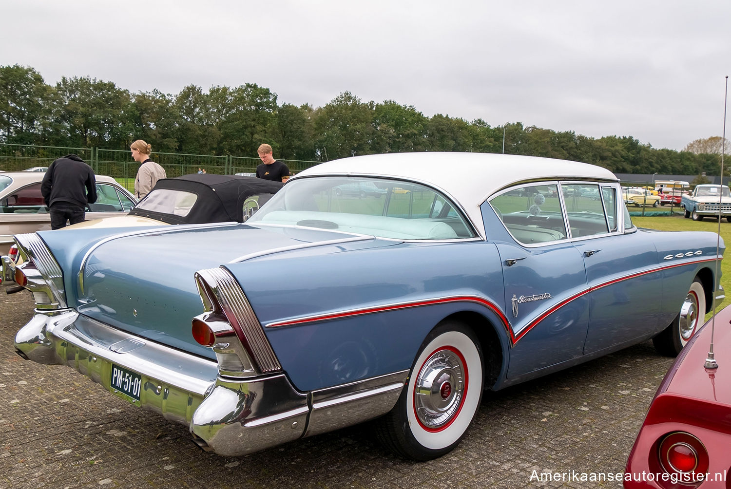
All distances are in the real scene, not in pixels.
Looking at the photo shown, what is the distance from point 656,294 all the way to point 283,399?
3130 millimetres

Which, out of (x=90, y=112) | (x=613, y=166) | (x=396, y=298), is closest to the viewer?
(x=396, y=298)

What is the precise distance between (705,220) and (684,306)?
2580 centimetres

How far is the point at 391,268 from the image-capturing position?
2.67m

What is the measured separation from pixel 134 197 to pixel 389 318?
22.2 ft

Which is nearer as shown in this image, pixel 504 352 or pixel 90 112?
pixel 504 352

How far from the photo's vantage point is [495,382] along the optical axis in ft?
10.8

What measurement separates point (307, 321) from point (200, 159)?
24066mm

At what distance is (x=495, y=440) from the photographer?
3248mm

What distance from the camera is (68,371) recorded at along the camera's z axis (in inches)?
171

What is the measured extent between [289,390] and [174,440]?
1.29 meters

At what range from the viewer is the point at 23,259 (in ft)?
10.9

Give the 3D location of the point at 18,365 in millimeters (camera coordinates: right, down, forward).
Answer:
(-2565, 891, 4465)

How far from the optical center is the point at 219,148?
194 feet

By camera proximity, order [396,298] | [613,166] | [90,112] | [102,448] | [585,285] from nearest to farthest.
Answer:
[396,298], [102,448], [585,285], [90,112], [613,166]

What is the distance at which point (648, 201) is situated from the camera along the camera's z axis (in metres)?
42.2

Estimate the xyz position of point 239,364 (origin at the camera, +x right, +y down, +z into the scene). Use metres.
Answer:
(-0.46, 0.44, 2.19)

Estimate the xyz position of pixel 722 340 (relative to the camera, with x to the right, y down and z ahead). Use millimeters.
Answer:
(1191, 321, 2014)

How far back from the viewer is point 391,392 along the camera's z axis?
262 cm

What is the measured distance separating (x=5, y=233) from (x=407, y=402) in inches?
254

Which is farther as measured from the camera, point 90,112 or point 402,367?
point 90,112

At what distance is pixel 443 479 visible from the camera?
110 inches

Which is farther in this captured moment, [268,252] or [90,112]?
[90,112]
